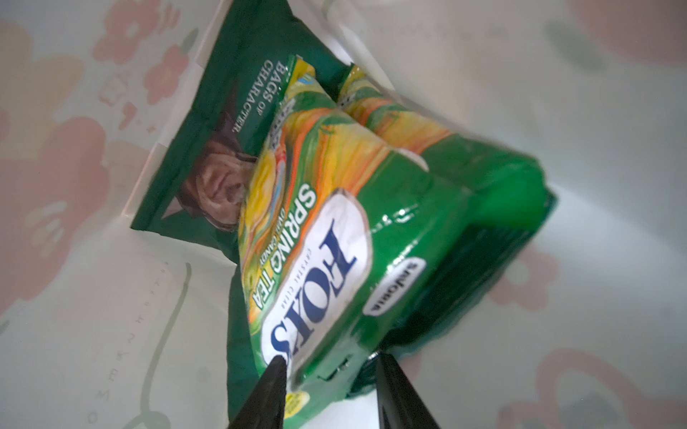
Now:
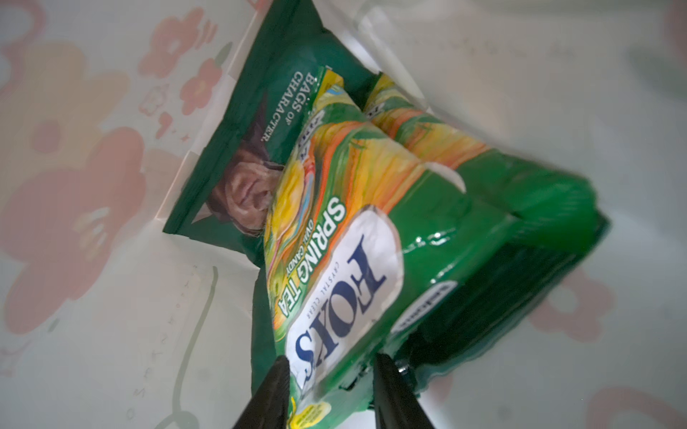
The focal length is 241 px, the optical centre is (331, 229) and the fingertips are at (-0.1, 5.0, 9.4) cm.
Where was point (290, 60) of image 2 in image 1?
[259, 48]
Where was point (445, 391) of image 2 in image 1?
[414, 370]
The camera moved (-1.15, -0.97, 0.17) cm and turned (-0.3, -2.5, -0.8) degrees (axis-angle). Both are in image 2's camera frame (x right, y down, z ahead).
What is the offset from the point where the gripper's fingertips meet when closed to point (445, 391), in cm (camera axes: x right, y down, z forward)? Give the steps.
In image 1: (414, 370)
Lens distortion: small
Corrected for the turn = (414, 370) rotated by (0.3, 2.5, 0.8) degrees = (424, 372)
Shift in x = 424 − 445 = -21 px
Pixels from centre = 424 − 331 = 93 px
Depth = (focal length × move right − pixels from centre × move ahead) ÷ shift = (241 × (-1.15) − 93 × 0.17) ÷ (-21) = (-277.15 − 15.81) ÷ (-21) = -292.96 ÷ (-21) = 14.0 cm
Right of the camera ≈ 6.7 cm
Down from the camera ≈ 8.8 cm
From the fingertips = (right, down, depth) − fingertips = (6.7, 8.8, 14.0) − (-0.1, 5.0, 9.4) = (6.8, 3.8, 4.6) cm
If I closed now, would that point be between the fingertips? no
